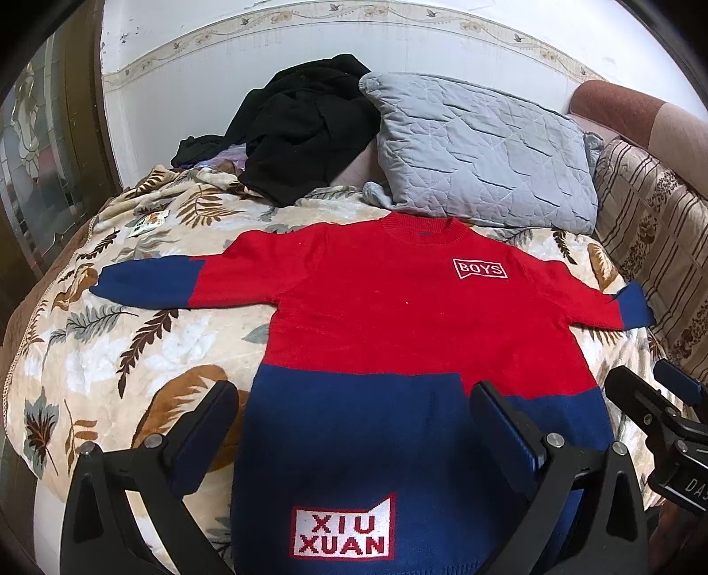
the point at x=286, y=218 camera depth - 476mm.
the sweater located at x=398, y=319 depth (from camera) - 311mm.
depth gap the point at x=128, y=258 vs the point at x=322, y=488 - 198mm.
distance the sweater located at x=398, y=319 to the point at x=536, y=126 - 587mm.
